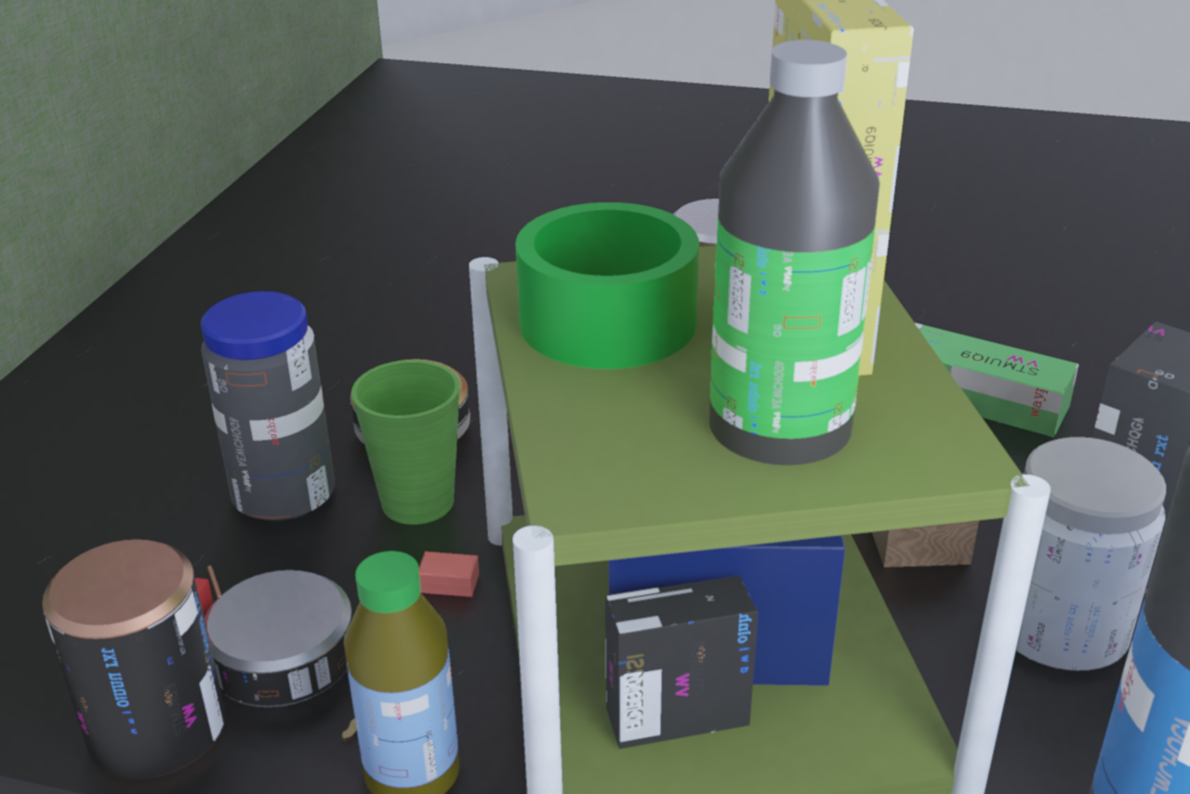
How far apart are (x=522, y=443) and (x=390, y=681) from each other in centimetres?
13.7

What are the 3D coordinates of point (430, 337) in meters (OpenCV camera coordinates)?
(-0.135, -0.049, 1.097)

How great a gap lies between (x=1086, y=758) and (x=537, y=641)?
13.04 inches

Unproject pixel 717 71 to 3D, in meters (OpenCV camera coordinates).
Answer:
(0.322, -0.858, 3.508)

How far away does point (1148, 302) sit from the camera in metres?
1.133

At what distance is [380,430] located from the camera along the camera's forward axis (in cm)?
84.3

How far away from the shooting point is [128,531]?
0.889m

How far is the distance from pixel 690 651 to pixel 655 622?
2.6 centimetres

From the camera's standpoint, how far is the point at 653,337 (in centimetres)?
66.8

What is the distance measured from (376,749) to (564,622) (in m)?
0.152

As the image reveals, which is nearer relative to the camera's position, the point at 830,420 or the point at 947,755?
the point at 830,420

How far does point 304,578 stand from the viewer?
793mm

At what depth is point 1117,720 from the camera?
2.013 feet

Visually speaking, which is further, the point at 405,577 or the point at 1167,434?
the point at 1167,434

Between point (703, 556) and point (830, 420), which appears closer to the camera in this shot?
point (830, 420)

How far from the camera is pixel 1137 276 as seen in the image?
1173 millimetres

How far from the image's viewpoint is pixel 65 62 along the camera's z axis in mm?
1077

